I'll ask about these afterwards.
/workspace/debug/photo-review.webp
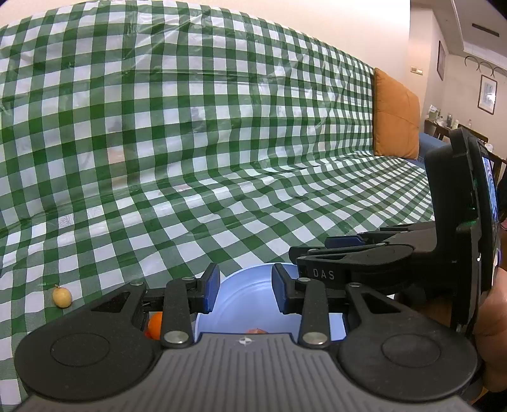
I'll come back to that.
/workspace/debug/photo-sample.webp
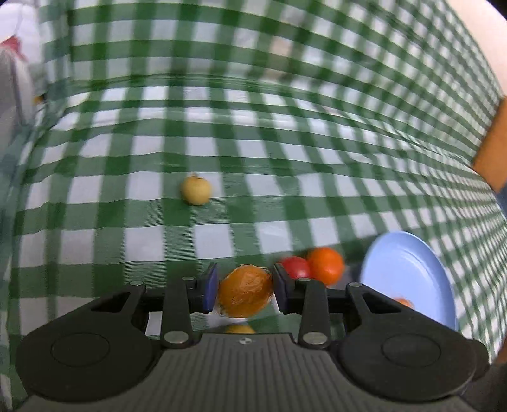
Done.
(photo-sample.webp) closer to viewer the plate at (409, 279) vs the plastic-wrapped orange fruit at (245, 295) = The plastic-wrapped orange fruit.
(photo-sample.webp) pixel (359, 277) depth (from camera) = 230 mm.
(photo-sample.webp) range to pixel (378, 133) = 403 mm.
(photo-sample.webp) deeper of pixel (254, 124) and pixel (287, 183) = Pixel (254, 124).
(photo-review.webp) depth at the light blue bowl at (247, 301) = 269 mm.
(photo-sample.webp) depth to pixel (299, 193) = 261 mm.
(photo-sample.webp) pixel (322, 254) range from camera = 208 mm.
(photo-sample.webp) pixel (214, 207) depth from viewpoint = 221 mm.
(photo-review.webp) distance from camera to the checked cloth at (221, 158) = 548 mm.
